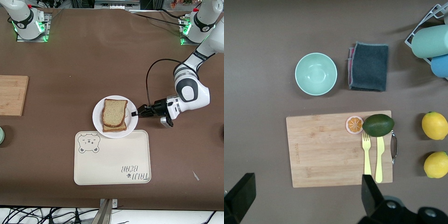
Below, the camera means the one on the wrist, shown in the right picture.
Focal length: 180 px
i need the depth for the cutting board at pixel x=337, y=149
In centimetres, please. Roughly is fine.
58 centimetres

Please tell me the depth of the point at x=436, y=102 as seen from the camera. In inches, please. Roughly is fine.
23 inches

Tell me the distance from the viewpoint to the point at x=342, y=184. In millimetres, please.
596 millimetres

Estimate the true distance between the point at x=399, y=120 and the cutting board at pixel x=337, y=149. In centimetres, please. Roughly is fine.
22 centimetres

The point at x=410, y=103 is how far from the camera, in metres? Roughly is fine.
0.59 metres

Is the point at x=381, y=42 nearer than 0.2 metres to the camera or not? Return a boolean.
false

